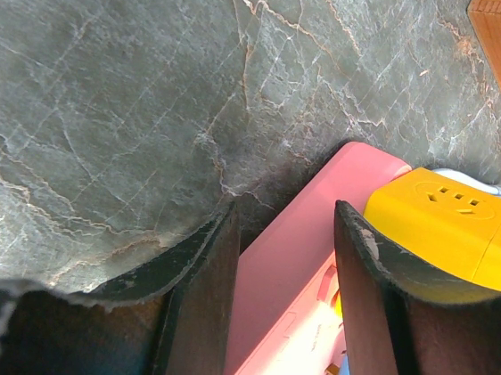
- If the gripper were directly over the pink strip at column 299, row 250 but should be over the yellow cube at column 459, row 228, which way should it shift to correct the error, left or right?
= right
- A guess about which side of the pink strip at column 299, row 250 the yellow cube at column 459, row 228 is on turned out incorrect. Which side was guessed, right or left?
= left
